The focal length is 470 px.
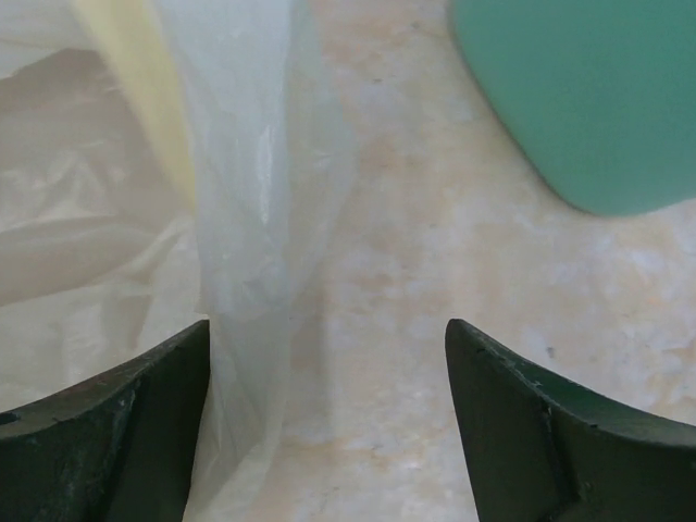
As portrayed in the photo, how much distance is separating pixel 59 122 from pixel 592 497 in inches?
10.59

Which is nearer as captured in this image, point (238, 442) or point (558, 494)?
point (558, 494)

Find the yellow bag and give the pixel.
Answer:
(133,103)

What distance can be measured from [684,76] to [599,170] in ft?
0.229

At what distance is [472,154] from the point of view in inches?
10.73

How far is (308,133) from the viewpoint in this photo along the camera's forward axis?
258mm

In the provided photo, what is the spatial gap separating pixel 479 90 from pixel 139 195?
0.202 m

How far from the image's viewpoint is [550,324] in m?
0.259

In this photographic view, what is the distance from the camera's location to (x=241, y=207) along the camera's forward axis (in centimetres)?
21.7

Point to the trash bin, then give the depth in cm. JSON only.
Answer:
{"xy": [643, 98], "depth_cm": 18.8}

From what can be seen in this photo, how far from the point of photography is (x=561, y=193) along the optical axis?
10.58 inches

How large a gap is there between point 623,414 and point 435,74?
0.798 ft

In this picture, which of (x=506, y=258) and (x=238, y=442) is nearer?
(x=238, y=442)

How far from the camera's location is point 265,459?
0.218 metres

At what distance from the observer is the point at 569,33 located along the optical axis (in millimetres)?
199

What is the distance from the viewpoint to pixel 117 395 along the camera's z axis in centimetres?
8.4

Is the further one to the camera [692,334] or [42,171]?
[692,334]

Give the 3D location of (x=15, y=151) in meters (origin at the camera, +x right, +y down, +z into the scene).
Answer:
(-0.165, -0.054, 0.229)

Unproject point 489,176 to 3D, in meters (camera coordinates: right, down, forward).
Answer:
(0.082, -0.049, 0.272)
